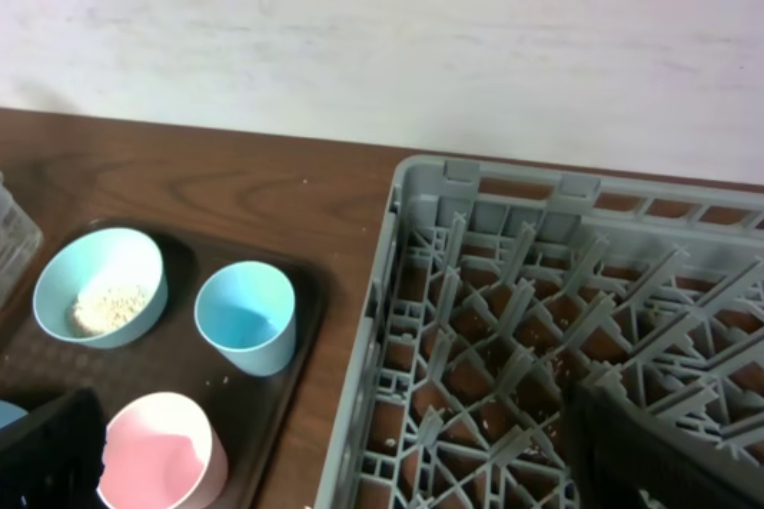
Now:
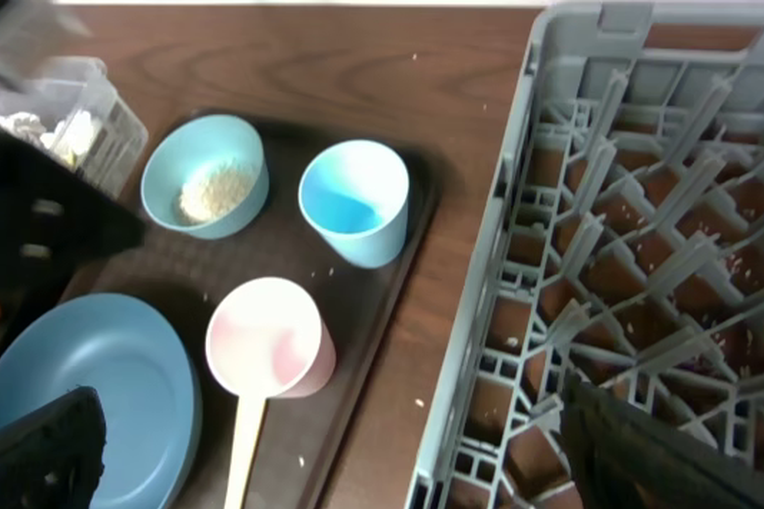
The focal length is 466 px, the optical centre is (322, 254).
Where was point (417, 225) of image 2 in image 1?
[305, 334]
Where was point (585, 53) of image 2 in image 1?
[437, 193]
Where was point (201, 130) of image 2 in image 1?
[101, 242]
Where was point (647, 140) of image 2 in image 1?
[489, 262]
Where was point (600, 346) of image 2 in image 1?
[460, 443]
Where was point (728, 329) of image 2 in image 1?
[556, 422]
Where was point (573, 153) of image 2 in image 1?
[434, 272]
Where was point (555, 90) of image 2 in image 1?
[418, 219]
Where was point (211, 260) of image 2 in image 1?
[103, 370]
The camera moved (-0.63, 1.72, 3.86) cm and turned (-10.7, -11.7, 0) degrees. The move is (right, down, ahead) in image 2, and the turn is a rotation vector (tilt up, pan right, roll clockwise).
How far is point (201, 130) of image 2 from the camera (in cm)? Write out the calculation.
In image 1: (101, 242)
Lens distortion: small
Without the rotation = (101, 242) rotated by (10.7, 11.7, 0) degrees = (205, 157)
Shift in y = 157 - 130 = 27 px
Pixels from centre = 157 - 254 = -97 px
Depth = (focal length × move down - pixels from centre × move ahead) / shift = (466 × 1.72 - (-97) × 3.86) / 27 = (801.52 - (-374.42)) / 27 = 1175.94 / 27 = 43.6 cm
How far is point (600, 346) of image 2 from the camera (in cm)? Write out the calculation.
In image 1: (460, 443)
Lens distortion: small
Without the rotation = (460, 443) rotated by (10.7, 11.7, 0) degrees = (560, 359)
Shift in x = 560 - 600 = -40 px
Pixels from centre = 560 - 322 = 238 px
Depth = (focal length × move right - pixels from centre × move ahead) / shift = (466 × (-0.63) - 238 × 3.86) / (-40) = (-293.58 - 918.68) / (-40) = -1212.26 / (-40) = 30.3 cm
